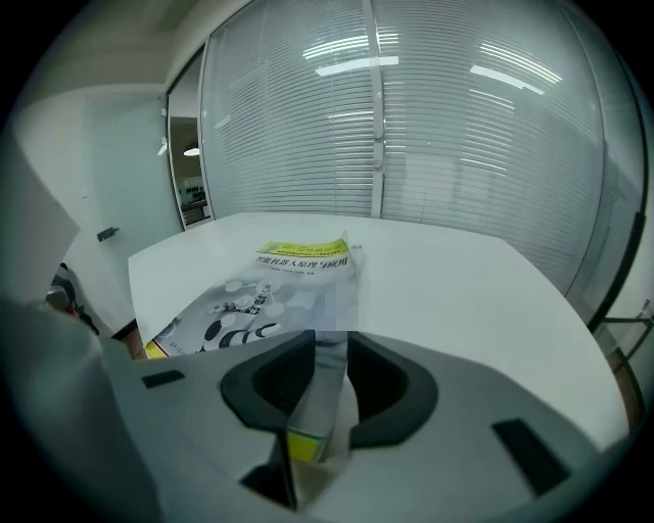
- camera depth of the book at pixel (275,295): 16.4 cm
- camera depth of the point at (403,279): 20.4 cm
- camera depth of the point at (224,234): 43.9 cm
